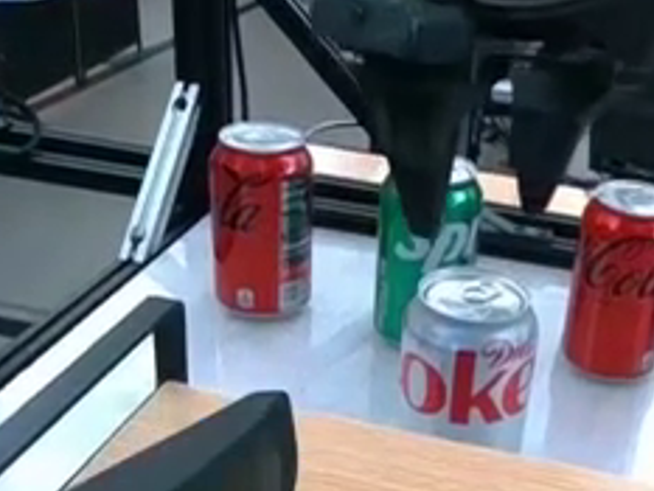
point (234,220) camera range	0.616 metres
point (239,251) depth estimate	0.623 metres
point (164,360) camera depth	0.314 metres
